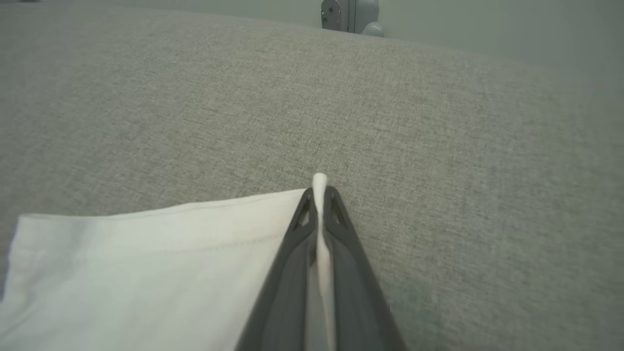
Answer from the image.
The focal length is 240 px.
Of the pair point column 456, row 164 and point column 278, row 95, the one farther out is point column 278, row 95.
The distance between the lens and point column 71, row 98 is 128 mm.
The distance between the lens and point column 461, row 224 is 81 mm.
